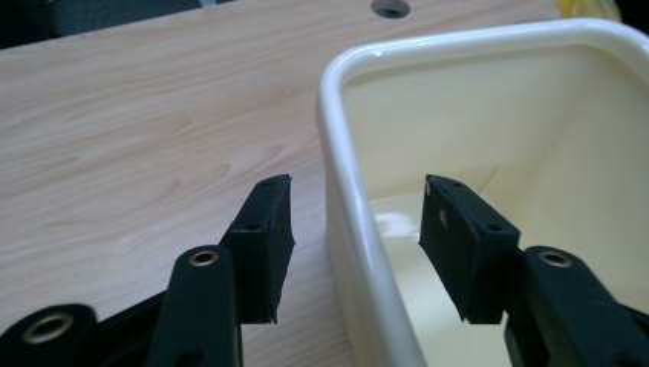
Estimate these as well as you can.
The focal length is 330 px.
Which is more close to camera, pixel column 68, row 185 or pixel column 515, row 175? Answer in a sentence.
=> For pixel column 68, row 185 versus pixel column 515, row 175, closer to the camera is pixel column 515, row 175.
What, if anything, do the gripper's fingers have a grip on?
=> Nothing; the fingers are open
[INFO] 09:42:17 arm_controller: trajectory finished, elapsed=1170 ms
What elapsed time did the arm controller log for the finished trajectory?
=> 1170 ms
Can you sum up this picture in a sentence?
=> A black two-fingered gripper is positioned over the side wall of an open cream-coloured plastic container on a light wood-grain surface.
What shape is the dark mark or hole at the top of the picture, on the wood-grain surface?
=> Round
